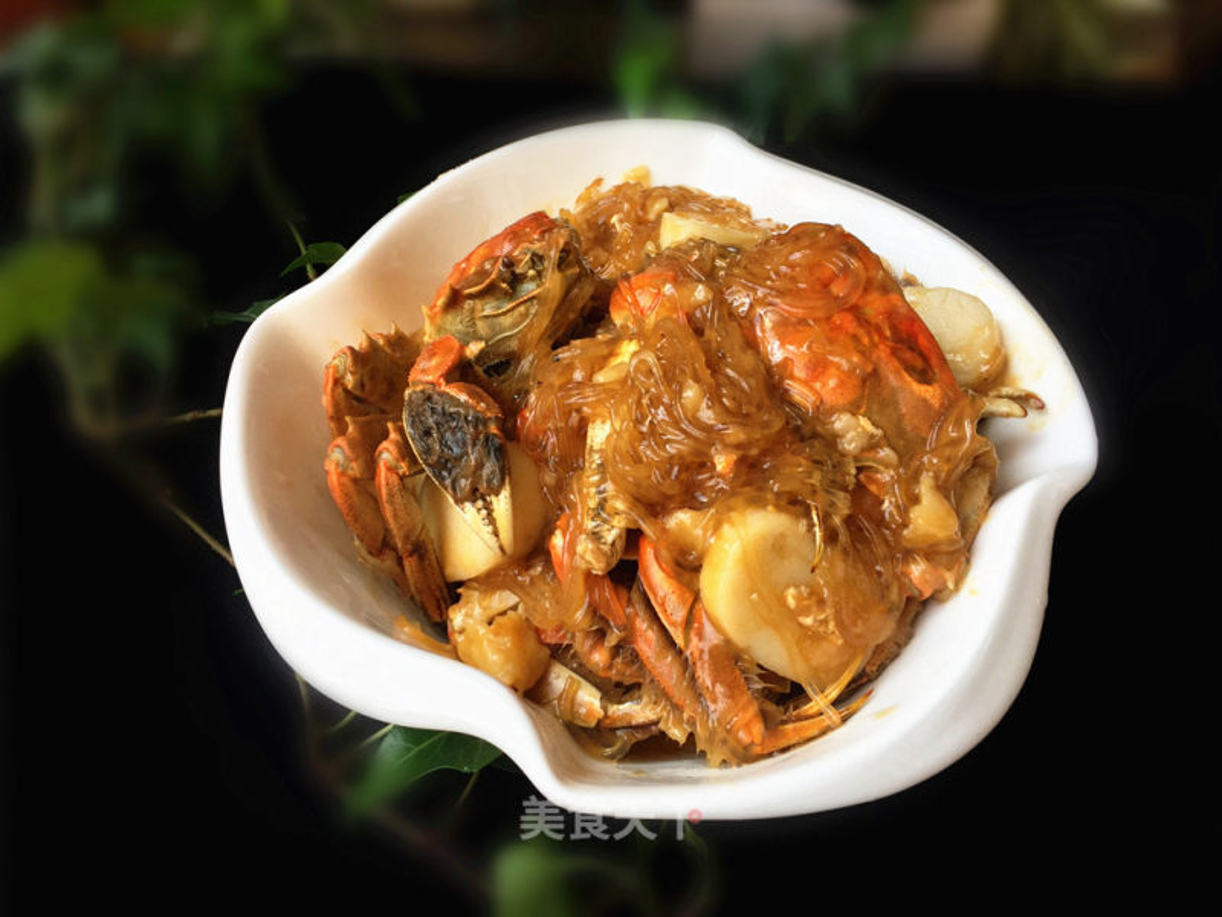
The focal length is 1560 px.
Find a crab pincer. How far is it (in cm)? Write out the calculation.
Pixel: (460, 440)
Opposite edges: (425, 347), (506, 555)
Size in the image = √((506 − 425)² + (555 − 347)²) = 223 px
Actual size ≈ 5.8 cm
Depth = focal length × actual size ÷ size in the image = 1560 × 5.8 ÷ 223 = 40.6 cm
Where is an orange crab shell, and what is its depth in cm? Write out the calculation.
Pixel: (842, 333)
Opposite edges: (756, 248), (937, 422)
Size in the image = √((937 − 756)² + (422 − 248)²) = 251 px
Actual size ≈ 6.7 cm
Depth = focal length × actual size ÷ size in the image = 1560 × 6.7 ÷ 251 = 41.6 cm
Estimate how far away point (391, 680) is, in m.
0.39
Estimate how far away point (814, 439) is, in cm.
40.9
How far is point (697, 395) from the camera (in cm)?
39.9
